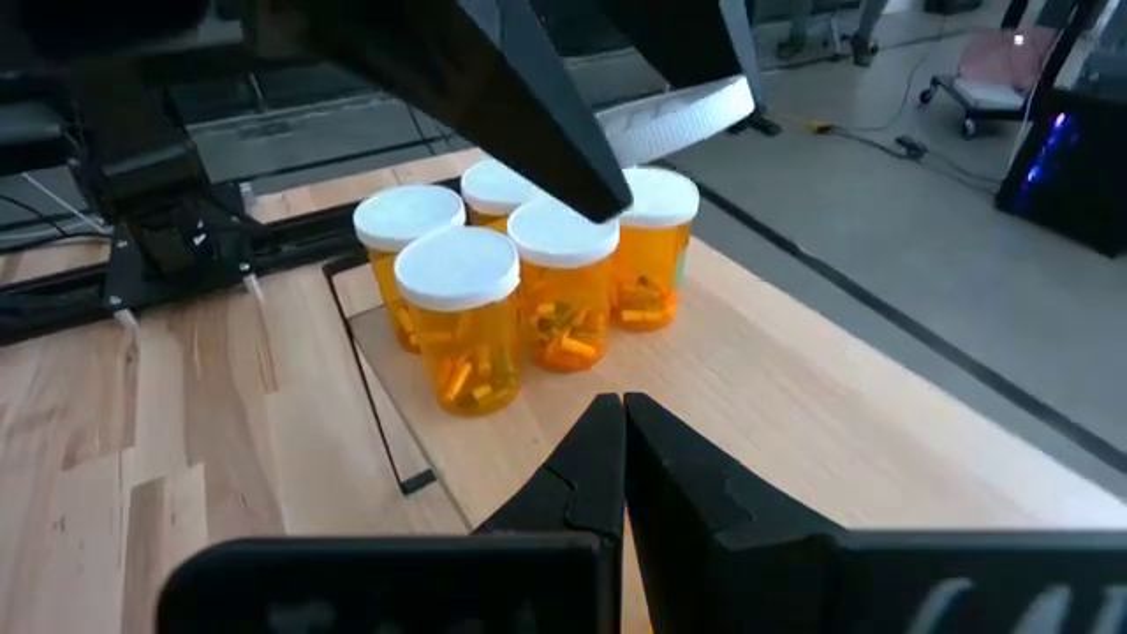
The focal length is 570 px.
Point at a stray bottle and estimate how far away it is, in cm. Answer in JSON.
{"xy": [460, 265], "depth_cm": 20.5}
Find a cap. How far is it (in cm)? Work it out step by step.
Pixel: (560, 240)
Opposite edges: (509, 220), (609, 253)
Apparent size = sqrt((609 - 509)^2 + (253 - 220)^2) = 105 px
Real size ≈ 4.3 cm
Distance = focal length * real size / apparent size = 570 * 4.3 / 105 = 23.3 cm
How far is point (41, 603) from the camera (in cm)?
32.1
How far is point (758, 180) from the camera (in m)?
2.48
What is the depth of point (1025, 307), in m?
1.82
